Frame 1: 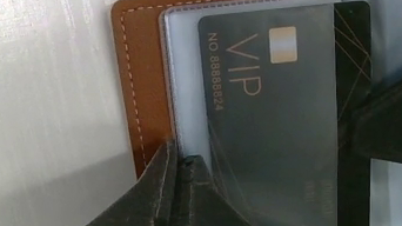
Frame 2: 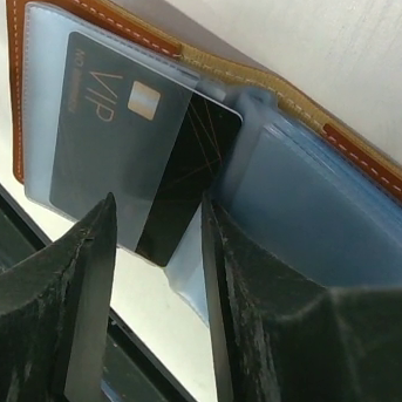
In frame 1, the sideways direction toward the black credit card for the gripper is right.
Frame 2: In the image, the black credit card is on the left.
